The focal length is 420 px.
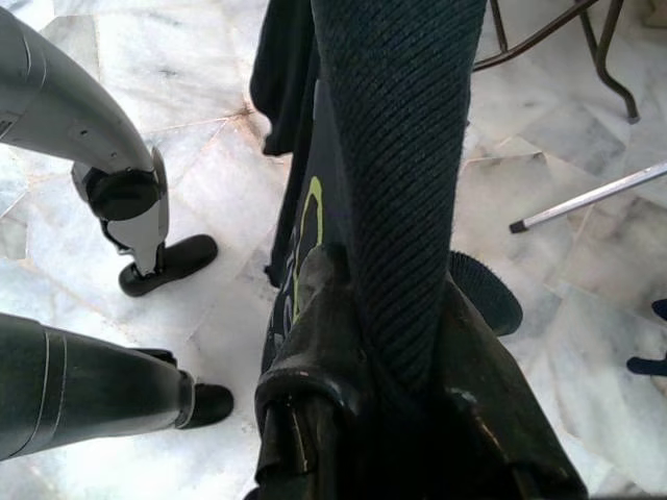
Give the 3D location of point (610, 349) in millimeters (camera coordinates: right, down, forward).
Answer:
(591, 221, 884)

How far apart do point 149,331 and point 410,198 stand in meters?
0.814

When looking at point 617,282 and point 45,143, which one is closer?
point 45,143

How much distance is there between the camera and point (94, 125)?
1.174ft

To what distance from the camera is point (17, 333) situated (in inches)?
10.51

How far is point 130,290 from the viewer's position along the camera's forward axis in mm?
775

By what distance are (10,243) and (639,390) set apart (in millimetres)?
1296

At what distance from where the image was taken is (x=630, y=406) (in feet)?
2.797

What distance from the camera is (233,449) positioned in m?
0.727

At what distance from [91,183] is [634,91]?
52.75 inches

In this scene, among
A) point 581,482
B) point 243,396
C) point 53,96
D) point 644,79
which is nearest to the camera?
point 581,482

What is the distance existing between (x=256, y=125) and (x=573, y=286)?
2.621 ft

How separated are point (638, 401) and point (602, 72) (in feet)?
2.350

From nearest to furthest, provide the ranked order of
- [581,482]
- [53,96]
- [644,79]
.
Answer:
[581,482] → [53,96] → [644,79]

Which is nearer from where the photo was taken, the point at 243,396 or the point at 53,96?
the point at 53,96

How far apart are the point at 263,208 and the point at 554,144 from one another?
2.429 feet

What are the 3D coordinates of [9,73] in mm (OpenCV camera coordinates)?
(-211, -113, 273)

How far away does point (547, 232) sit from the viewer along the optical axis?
0.955 meters

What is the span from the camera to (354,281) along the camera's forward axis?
0.210 ft

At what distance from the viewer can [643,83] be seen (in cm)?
115.6

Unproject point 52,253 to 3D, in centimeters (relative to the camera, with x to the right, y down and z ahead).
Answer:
(-54.1, 1.5, 80.4)

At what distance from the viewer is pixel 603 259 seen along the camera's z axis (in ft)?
3.116

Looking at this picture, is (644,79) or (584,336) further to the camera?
(644,79)
